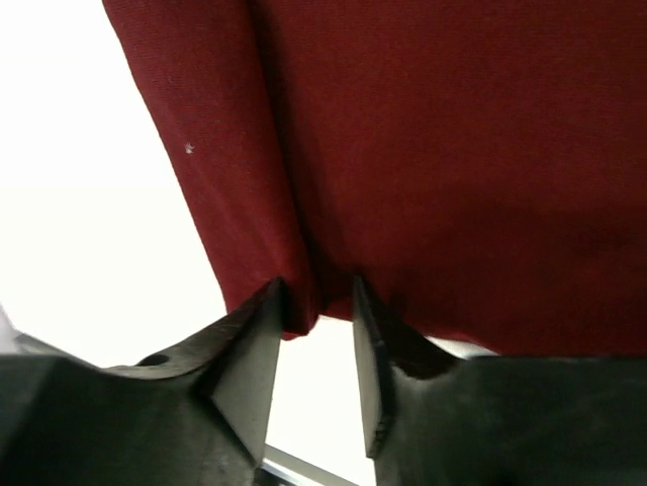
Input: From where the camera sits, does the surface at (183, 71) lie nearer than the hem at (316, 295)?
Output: Yes.
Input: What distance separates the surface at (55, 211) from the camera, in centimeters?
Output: 26.9 centimeters.
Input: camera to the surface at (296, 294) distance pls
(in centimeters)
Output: 14.6 centimeters.
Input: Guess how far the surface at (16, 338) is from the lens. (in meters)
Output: 0.465 meters.
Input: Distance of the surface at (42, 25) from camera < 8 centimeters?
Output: No.
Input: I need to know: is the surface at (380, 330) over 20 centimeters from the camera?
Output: No.
